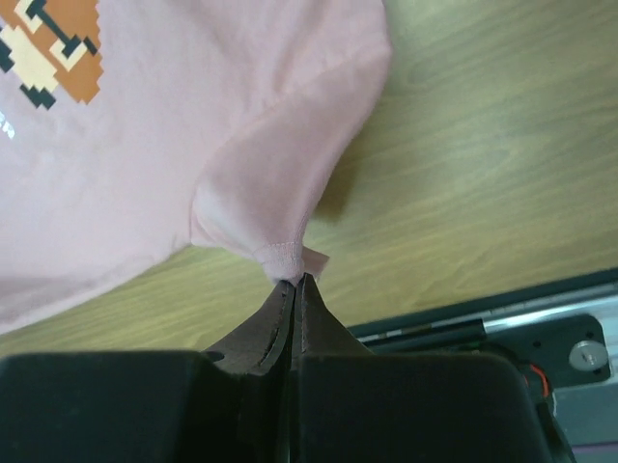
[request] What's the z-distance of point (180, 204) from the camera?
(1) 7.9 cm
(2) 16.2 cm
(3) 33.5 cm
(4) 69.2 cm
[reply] 3
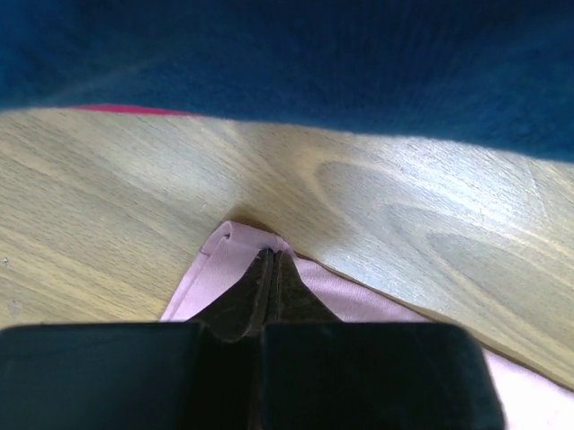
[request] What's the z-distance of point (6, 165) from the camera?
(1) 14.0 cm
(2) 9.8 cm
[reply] 1
